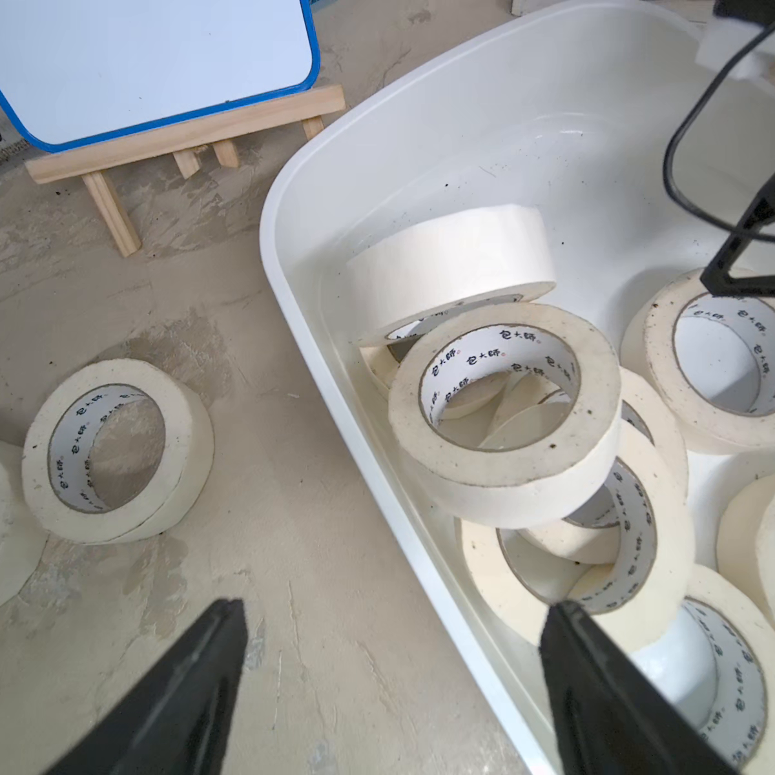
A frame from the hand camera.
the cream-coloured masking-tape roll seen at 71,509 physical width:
118 millimetres.
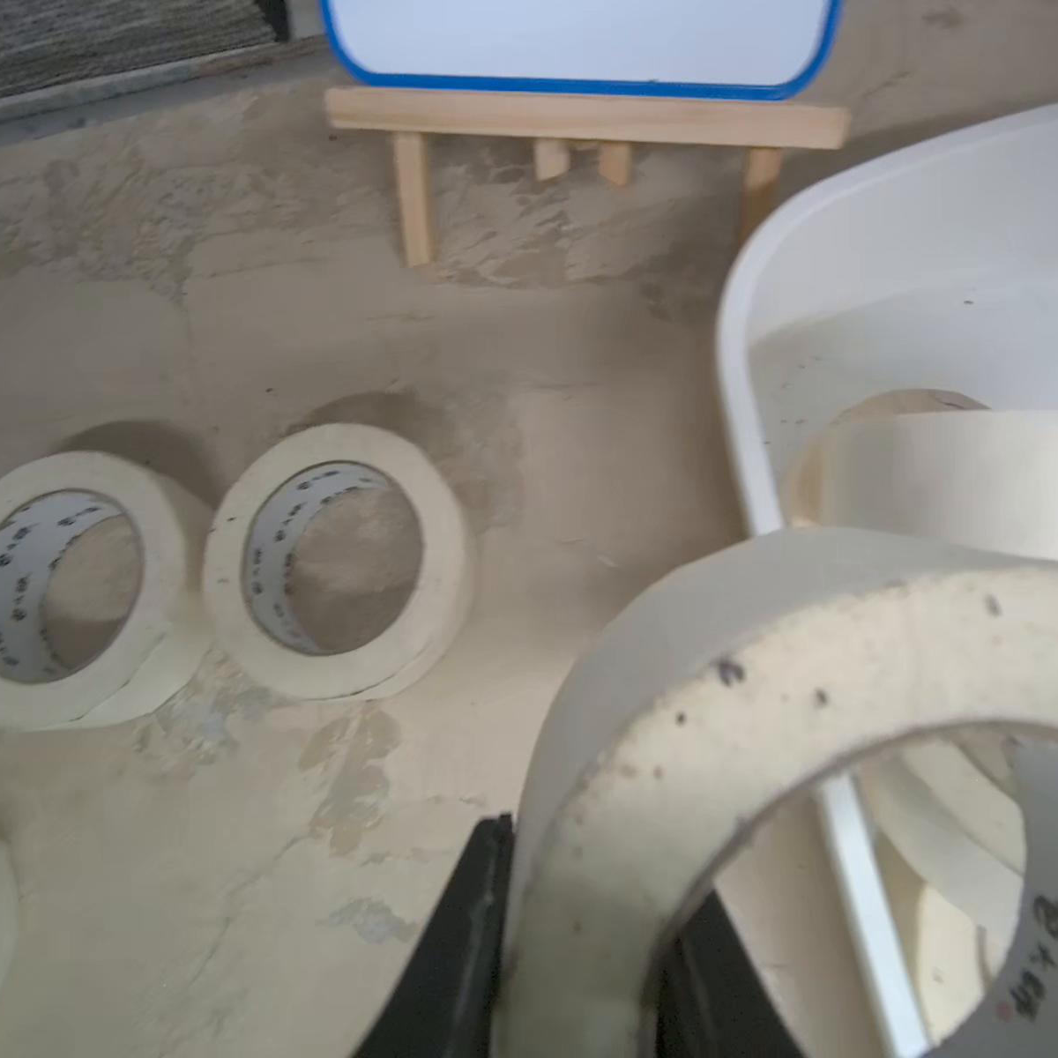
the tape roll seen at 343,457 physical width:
116 millimetres.
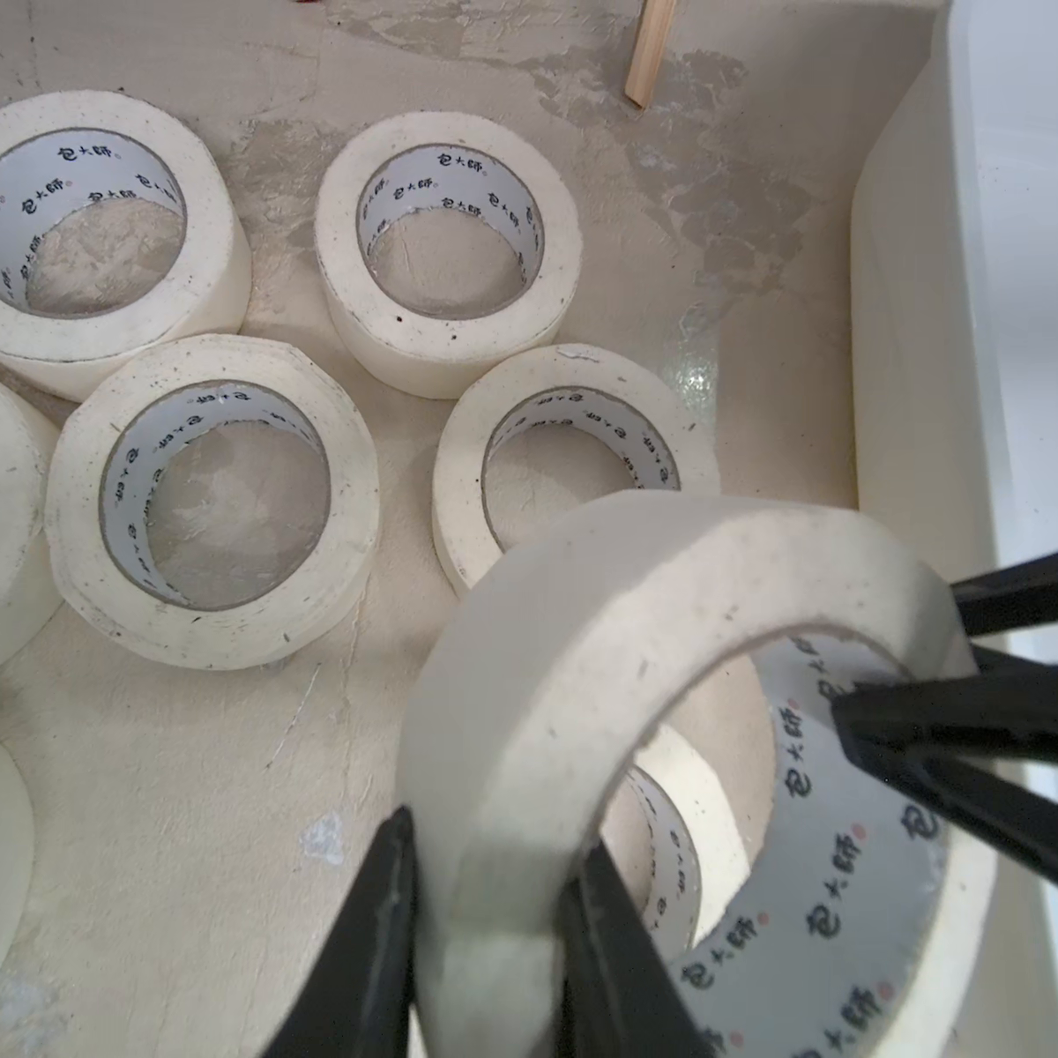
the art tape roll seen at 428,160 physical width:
114 millimetres.
